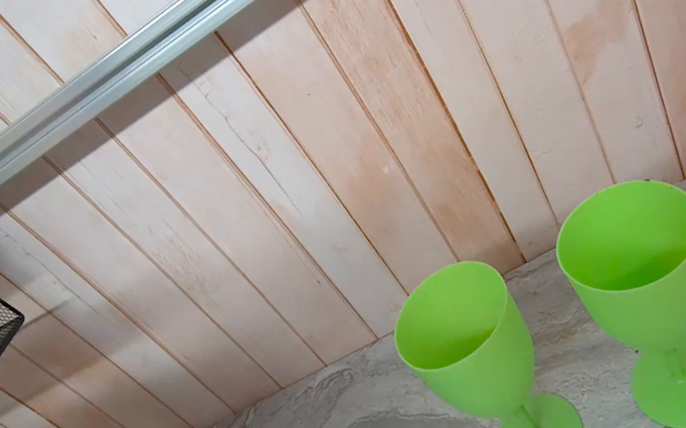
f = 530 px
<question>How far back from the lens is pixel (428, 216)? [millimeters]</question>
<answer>563 mm.</answer>
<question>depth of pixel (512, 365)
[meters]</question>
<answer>0.32 m.</answer>
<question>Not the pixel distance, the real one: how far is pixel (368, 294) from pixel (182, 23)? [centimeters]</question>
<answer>33 cm.</answer>
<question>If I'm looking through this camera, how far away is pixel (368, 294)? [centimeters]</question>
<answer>62 cm.</answer>
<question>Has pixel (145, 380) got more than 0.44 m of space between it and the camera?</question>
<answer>Yes.</answer>
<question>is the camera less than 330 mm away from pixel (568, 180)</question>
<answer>No.</answer>
